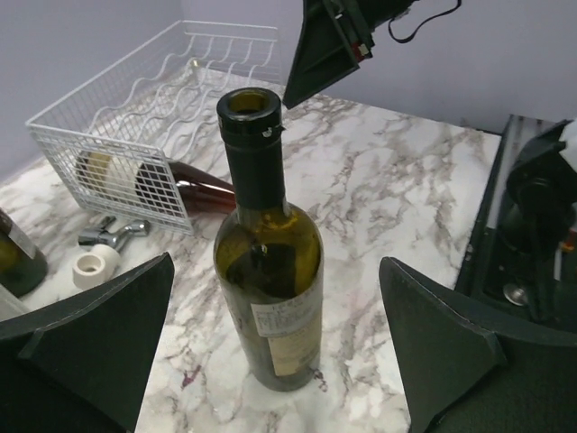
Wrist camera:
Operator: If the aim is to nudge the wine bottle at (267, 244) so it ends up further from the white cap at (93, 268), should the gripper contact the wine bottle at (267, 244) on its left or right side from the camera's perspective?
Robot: left
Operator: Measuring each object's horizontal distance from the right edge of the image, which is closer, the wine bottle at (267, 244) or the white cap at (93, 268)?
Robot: the wine bottle
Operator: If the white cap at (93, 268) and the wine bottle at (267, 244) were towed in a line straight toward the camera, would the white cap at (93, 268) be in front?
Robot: no
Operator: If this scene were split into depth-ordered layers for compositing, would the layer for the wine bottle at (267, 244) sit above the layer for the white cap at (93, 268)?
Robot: yes
